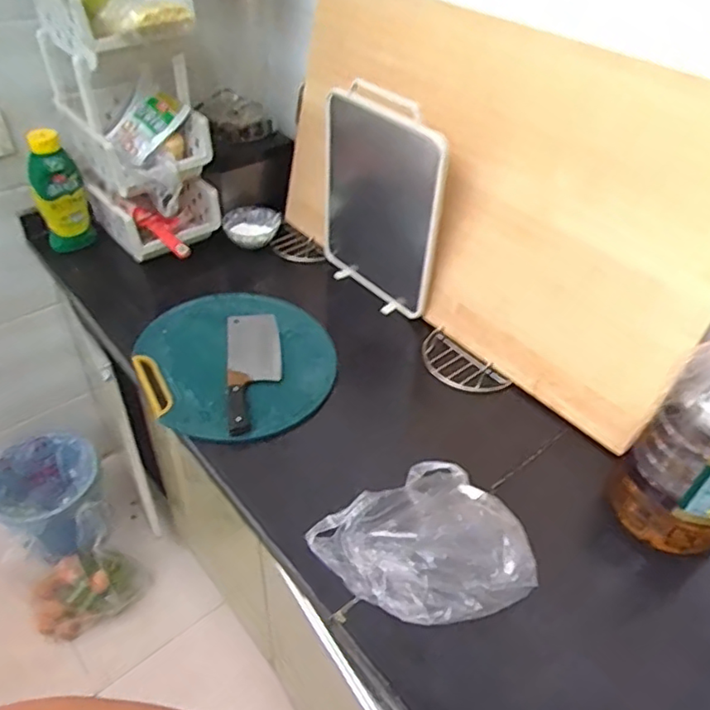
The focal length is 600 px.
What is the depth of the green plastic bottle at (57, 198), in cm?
117.8
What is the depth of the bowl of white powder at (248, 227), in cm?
131.2
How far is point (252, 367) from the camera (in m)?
1.004
